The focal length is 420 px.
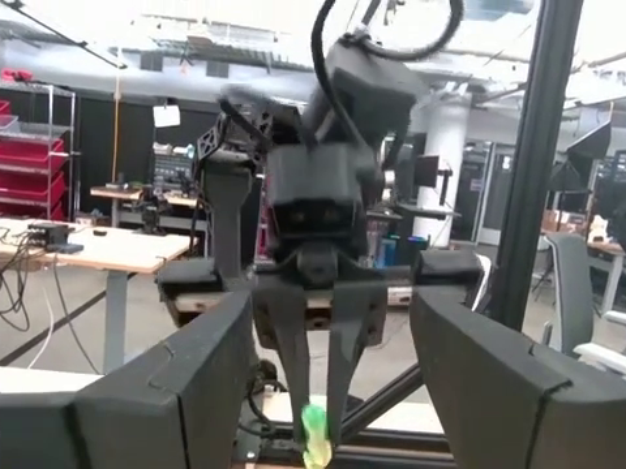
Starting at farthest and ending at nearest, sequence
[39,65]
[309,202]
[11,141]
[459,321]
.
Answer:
1. [39,65]
2. [11,141]
3. [309,202]
4. [459,321]

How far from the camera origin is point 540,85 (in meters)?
0.51

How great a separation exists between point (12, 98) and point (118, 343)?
119.34 inches

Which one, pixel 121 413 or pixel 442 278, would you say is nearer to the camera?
pixel 121 413

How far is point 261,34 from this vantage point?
185.71 inches

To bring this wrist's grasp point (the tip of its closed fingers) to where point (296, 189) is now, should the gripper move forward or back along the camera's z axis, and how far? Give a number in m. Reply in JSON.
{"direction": "forward", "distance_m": 0.104}

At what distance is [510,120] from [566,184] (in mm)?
982

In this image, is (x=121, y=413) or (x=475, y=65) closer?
(x=121, y=413)

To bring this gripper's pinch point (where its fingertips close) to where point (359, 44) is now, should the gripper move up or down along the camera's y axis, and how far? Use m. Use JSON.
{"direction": "up", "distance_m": 0.140}

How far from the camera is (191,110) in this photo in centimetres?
451.5

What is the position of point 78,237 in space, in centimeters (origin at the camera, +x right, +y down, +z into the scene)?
(-117.8, 1.7, 206.8)

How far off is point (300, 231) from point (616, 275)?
14.560 ft

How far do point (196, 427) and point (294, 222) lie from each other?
0.17 m

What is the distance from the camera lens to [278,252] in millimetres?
242

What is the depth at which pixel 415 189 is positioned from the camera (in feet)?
13.92

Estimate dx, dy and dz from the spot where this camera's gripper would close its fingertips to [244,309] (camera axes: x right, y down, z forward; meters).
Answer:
(-0.021, -0.003, -0.017)

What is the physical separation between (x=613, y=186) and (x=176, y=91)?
485.4 centimetres

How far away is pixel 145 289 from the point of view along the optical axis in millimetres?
3610

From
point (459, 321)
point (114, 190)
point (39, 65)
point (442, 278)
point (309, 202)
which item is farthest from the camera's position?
point (39, 65)

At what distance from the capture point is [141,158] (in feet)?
14.38

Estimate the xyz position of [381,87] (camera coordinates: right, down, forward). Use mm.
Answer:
(39, -84, 244)

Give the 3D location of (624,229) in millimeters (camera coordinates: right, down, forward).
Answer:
(419, -6, 581)

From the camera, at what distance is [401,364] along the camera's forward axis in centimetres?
300.2

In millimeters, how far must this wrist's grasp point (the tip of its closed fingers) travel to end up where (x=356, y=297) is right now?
116

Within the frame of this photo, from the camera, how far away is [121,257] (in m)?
1.83

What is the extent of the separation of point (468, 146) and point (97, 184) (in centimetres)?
405.8

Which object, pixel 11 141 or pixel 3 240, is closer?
pixel 3 240
